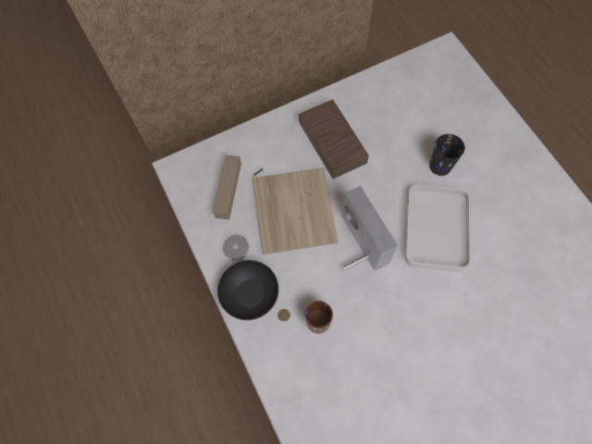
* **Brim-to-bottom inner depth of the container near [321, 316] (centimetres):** 5.0cm
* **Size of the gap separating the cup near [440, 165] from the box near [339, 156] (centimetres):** 11.1cm
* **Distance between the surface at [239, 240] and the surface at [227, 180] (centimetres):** 11.1cm
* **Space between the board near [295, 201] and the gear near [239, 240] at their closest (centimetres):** 2.0cm
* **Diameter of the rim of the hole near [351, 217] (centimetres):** 4.6cm
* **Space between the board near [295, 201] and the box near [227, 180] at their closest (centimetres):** 2.6cm
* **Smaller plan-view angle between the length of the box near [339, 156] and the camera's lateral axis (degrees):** 63°
